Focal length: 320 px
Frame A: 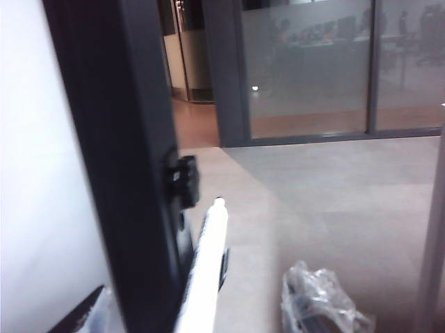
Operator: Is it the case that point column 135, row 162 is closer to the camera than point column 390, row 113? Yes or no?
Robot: yes
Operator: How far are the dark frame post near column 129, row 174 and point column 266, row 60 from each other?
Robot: about 9.2 feet
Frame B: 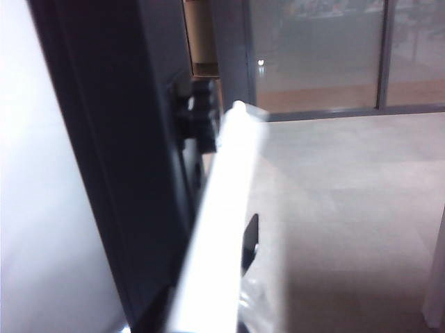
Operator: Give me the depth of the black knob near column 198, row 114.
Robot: about 0.3 feet
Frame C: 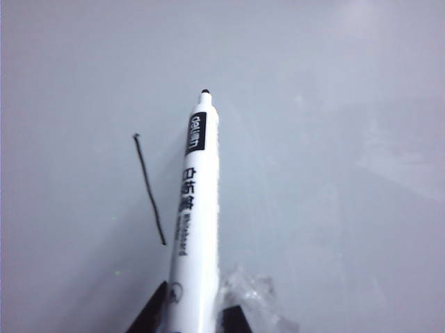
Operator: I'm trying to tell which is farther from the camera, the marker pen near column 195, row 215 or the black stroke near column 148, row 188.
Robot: the black stroke
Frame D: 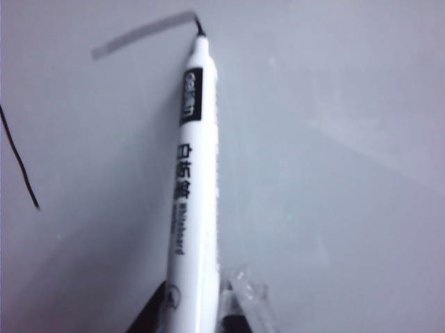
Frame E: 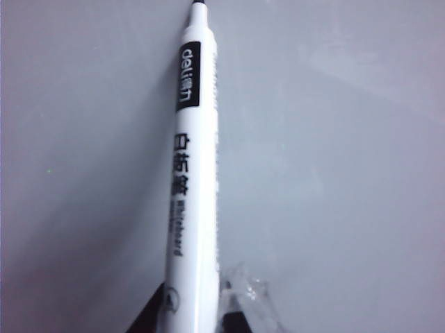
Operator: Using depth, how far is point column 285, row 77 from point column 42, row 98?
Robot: about 0.4 feet
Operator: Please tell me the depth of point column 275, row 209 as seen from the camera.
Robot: about 0.6 feet
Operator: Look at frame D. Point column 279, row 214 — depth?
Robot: about 0.6 feet
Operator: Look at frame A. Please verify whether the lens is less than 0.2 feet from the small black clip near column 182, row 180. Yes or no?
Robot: no
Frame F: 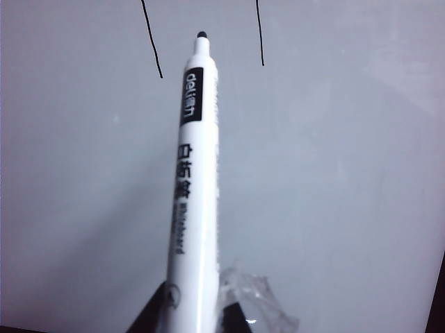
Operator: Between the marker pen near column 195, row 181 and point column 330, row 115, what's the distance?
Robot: about 0.9 feet
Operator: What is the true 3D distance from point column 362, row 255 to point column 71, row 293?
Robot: about 1.6 feet
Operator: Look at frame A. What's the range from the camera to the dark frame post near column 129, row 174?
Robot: about 0.4 feet
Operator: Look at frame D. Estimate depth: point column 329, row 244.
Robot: about 0.6 feet
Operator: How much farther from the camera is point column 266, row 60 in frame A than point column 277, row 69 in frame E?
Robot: 8.5 feet
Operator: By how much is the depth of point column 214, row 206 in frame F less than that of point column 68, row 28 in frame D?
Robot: 0.2 feet
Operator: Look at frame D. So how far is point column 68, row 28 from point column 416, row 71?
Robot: about 0.6 feet
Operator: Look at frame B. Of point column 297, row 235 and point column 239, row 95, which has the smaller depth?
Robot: point column 297, row 235
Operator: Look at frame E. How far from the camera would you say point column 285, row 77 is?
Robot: about 0.5 feet
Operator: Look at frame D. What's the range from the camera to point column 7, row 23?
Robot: about 0.5 feet
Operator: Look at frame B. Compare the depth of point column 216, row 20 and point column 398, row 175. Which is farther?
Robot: point column 216, row 20
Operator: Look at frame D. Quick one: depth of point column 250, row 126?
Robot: about 0.5 feet
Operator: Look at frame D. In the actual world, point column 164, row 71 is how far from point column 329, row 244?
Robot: about 0.4 feet
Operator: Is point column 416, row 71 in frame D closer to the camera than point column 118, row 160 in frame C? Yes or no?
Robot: yes
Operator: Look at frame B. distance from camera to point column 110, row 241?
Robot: about 0.4 feet
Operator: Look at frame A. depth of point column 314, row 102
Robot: about 9.3 feet
